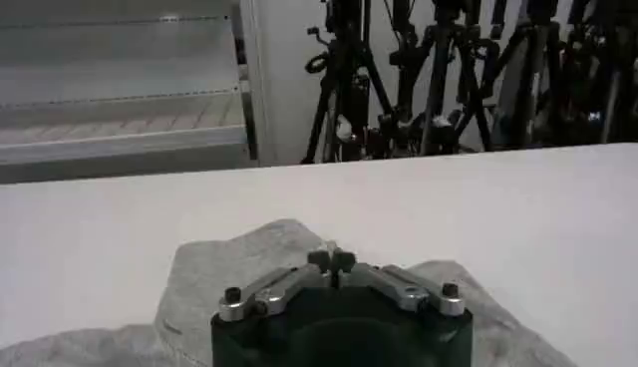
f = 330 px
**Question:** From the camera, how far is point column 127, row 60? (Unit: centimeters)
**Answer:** 91.7 centimeters.

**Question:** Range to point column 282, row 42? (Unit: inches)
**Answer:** 44.8 inches.

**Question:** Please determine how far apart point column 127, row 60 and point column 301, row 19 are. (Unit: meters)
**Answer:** 0.554 meters.

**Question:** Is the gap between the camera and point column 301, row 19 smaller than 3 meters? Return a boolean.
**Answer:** True

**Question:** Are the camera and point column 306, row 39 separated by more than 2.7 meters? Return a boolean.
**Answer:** False

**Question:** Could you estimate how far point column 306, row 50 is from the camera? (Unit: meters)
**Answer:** 1.158 meters.

